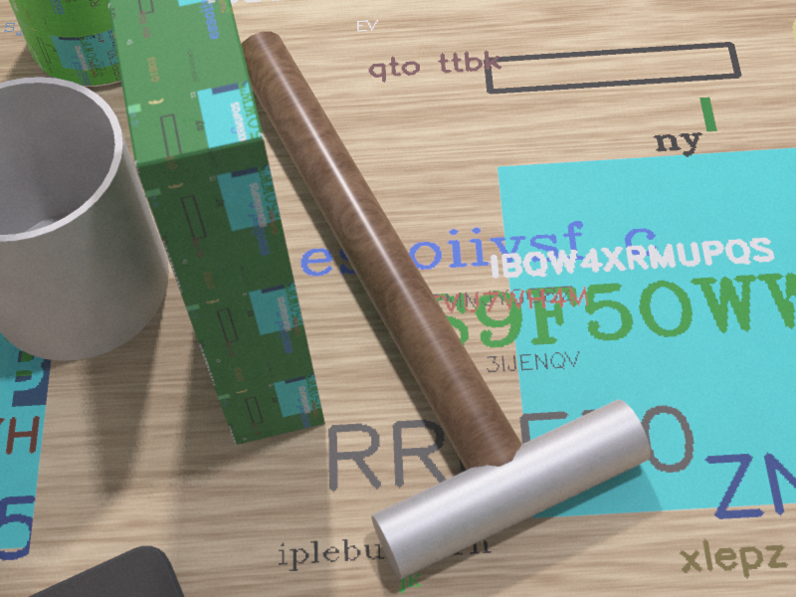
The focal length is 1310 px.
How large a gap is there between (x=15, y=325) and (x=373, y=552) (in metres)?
0.180

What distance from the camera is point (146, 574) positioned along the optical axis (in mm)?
509

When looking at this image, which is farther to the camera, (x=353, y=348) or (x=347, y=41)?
(x=347, y=41)

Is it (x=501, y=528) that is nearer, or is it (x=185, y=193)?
(x=185, y=193)

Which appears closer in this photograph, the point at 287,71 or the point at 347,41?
the point at 287,71

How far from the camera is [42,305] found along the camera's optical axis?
1.749ft

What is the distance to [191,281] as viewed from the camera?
44.0 centimetres

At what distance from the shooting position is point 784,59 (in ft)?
2.108

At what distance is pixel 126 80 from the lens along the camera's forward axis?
1.321 ft

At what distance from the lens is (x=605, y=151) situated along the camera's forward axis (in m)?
0.618

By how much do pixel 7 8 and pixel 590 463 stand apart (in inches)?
15.64

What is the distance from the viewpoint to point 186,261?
43.0cm

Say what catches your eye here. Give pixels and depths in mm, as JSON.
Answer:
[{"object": "hammer", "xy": [435, 355], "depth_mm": 535}]

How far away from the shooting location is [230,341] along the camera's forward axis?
0.477 m

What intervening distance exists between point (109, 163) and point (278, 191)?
3.26 inches

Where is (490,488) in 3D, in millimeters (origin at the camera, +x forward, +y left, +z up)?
(501, -35, -73)

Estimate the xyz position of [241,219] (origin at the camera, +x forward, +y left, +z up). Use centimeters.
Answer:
(41.8, 5.0, 2.5)

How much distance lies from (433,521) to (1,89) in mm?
248
